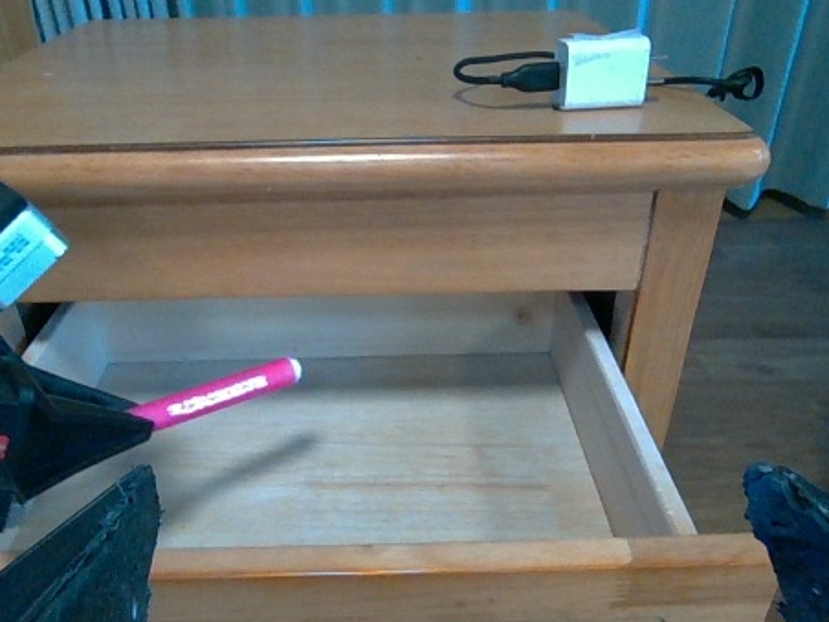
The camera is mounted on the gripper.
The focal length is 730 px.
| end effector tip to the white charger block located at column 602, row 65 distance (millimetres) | 358 |
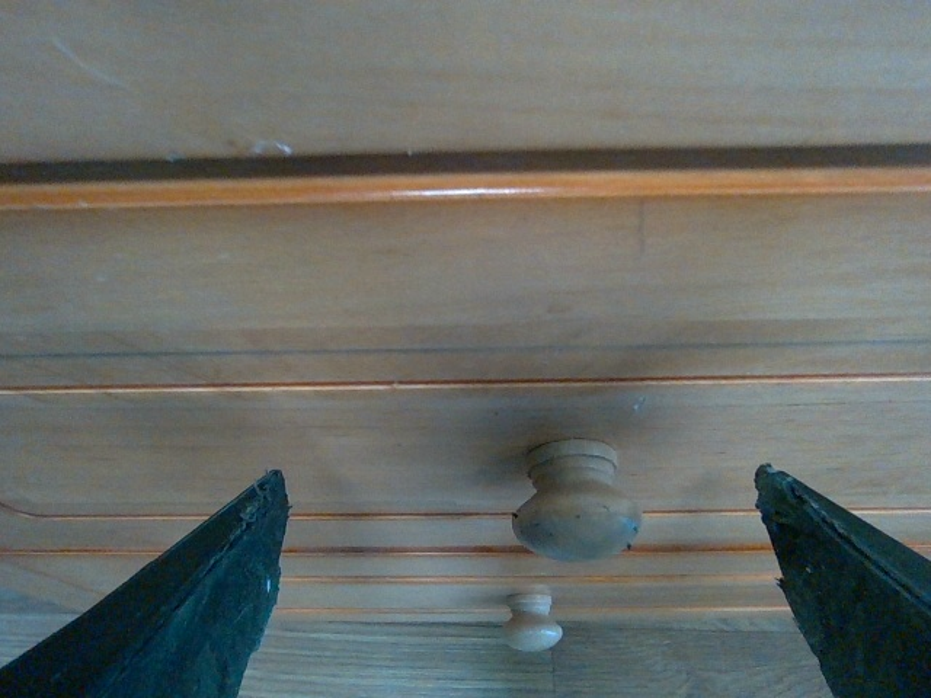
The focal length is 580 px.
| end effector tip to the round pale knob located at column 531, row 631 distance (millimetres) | 159 |
